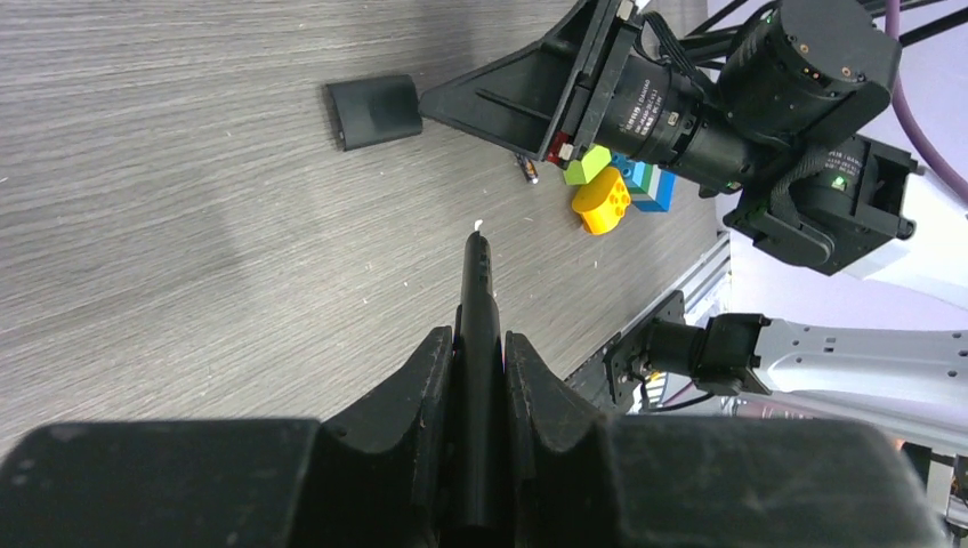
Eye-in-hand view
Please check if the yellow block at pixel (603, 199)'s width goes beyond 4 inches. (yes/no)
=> no
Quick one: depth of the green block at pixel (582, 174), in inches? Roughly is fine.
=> 18 inches
